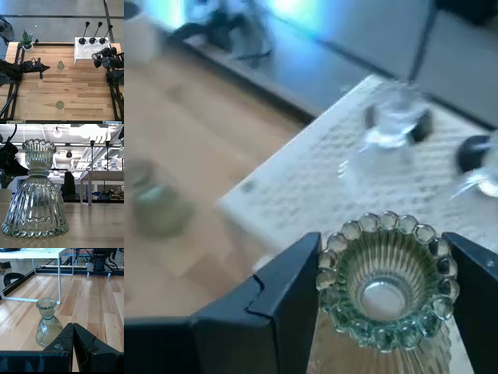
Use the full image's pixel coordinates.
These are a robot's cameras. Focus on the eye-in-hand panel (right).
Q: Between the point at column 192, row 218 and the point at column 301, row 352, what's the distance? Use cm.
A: 39.8
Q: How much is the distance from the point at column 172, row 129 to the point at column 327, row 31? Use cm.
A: 204.1
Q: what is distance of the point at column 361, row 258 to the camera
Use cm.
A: 9.8
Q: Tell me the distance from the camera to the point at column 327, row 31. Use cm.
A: 230.7
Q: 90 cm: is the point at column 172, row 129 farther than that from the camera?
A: no
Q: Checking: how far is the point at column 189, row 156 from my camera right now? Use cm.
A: 51.2
